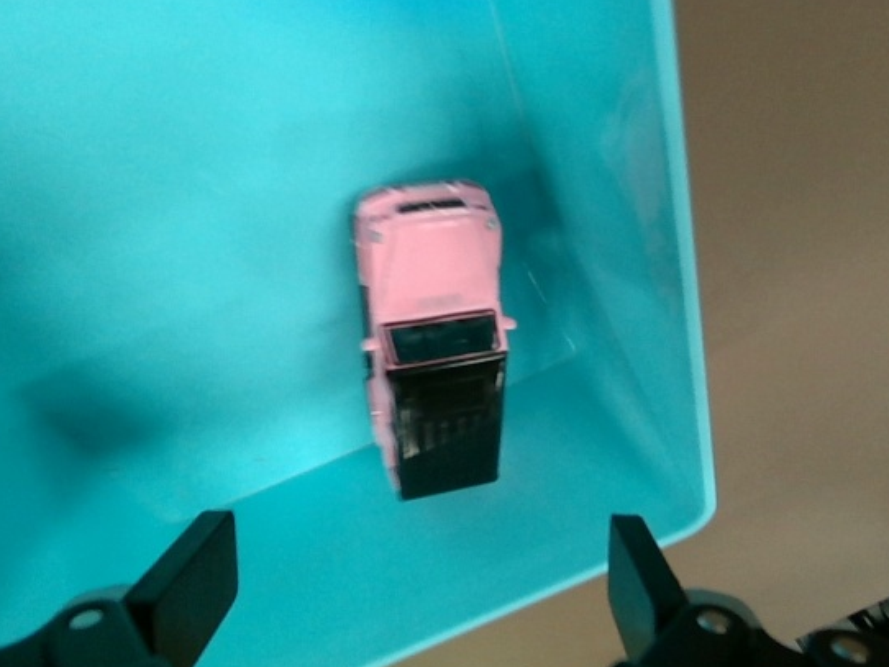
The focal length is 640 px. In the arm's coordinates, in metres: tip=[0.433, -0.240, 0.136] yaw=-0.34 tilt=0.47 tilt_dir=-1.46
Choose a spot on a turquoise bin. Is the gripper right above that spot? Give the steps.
Turquoise bin: pixel (181, 82)
Going straight down, the gripper lands at: (399, 391)
Error right in the picture ≈ -0.054 m
Error up in the picture ≈ 0.095 m
Picture right, in the arm's axes = (cos(yaw), sin(yaw)) = (cos(-0.34), sin(-0.34)) = (0.943, -0.333)
Picture up, in the arm's axes = (-sin(yaw), cos(yaw)) = (0.333, 0.943)
Move = error right * picture right + error up * picture up = -0.054 * (0.943, -0.333) + 0.095 * (0.333, 0.943) = (-0.019, 0.108) m
Goal = tip + move = (0.433, -0.240) + (-0.019, 0.108) = (0.414, -0.132) m
Distance to move = sqrt((-0.019)^2 + 0.108^2) = 0.110 m
Lined up (within 0.02 m)? 0.110 >= 0.02, so no
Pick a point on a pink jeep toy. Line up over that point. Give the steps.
Pink jeep toy: pixel (428, 236)
Going straight down, the gripper lands at: (399, 391)
Error right in the picture ≈ 0.015 m
Error up in the picture ≈ 0.048 m
Picture right, in the arm's axes = (cos(yaw), sin(yaw)) = (cos(-0.34), sin(-0.34)) = (0.943, -0.333)
Picture up, in the arm's axes = (-sin(yaw), cos(yaw)) = (0.333, 0.943)
Move = error right * picture right + error up * picture up = 0.015 * (0.943, -0.333) + 0.048 * (0.333, 0.943) = (0.030, 0.040) m
Goal = tip + move = (0.433, -0.240) + (0.030, 0.040) = (0.463, -0.200) m
Distance to move = sqrt(0.030^2 + 0.040^2) = 0.050 m
Already lined up (within 0.02 m)? 0.050 >= 0.02, so no
